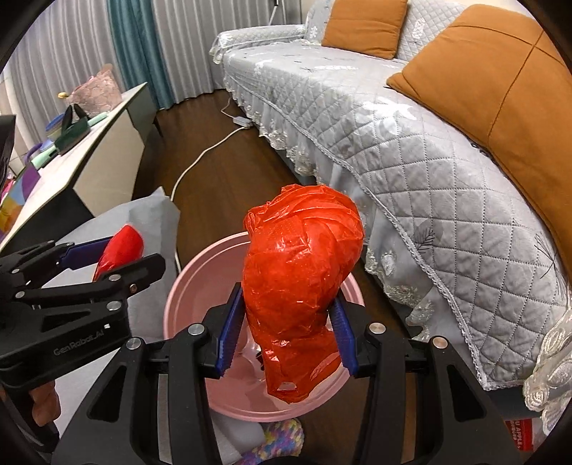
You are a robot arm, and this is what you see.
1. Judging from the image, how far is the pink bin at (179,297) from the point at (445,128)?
43.3 cm
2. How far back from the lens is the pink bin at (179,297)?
26.3 cm
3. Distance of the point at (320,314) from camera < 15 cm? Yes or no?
yes
